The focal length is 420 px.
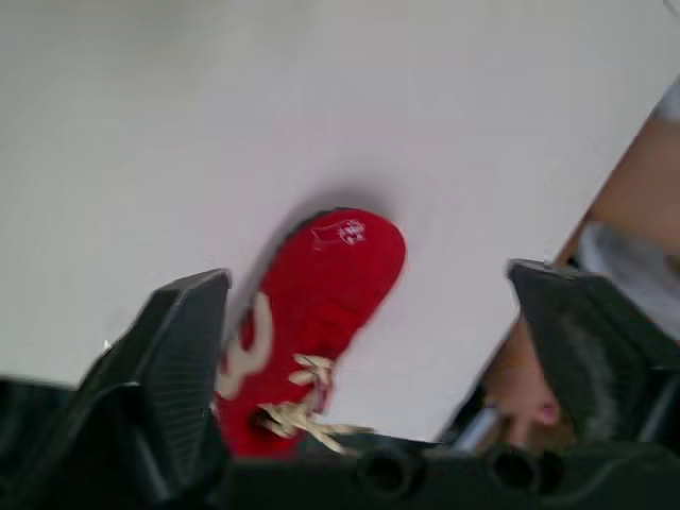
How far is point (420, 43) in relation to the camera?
21.7cm

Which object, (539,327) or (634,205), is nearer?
(539,327)

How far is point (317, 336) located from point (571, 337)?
0.547ft

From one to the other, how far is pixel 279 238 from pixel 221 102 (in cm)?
8.1

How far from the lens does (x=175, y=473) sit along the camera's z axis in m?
0.068

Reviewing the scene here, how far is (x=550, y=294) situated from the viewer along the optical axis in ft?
0.275

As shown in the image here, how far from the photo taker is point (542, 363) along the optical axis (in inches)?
3.46

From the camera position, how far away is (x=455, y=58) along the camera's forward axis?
228 millimetres

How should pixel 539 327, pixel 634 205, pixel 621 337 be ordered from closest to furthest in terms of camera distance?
1. pixel 621 337
2. pixel 539 327
3. pixel 634 205

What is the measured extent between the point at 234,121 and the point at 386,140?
85mm

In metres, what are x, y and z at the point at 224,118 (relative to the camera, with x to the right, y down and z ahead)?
(-0.056, -0.066, 0.201)

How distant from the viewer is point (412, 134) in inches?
9.45

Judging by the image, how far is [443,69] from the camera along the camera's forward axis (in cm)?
22.8

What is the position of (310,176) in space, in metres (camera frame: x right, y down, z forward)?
(-0.016, -0.043, 0.232)

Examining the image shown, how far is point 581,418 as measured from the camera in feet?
0.238

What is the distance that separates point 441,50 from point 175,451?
22.6 centimetres

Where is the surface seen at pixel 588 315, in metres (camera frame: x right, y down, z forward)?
(0.043, 0.011, 0.072)

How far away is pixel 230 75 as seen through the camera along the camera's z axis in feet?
0.631

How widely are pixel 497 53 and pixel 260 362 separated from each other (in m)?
0.220

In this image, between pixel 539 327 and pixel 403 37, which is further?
pixel 403 37

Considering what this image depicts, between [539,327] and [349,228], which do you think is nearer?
[539,327]

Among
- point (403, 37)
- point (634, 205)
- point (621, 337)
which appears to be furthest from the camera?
point (634, 205)
